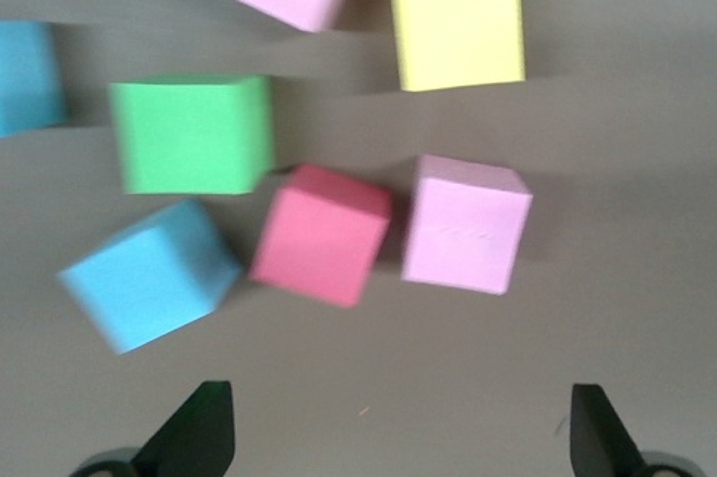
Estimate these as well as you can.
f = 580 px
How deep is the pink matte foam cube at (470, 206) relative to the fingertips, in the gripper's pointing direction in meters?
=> ~0.165 meters.
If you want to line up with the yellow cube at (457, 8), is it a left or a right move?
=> Right.
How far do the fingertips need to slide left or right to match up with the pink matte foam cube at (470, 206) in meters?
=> Right: 0.029 meters.
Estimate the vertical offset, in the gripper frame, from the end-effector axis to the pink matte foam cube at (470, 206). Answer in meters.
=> Up: 0.044 meters.
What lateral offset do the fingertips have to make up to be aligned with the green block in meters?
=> Left: 0.119 meters.
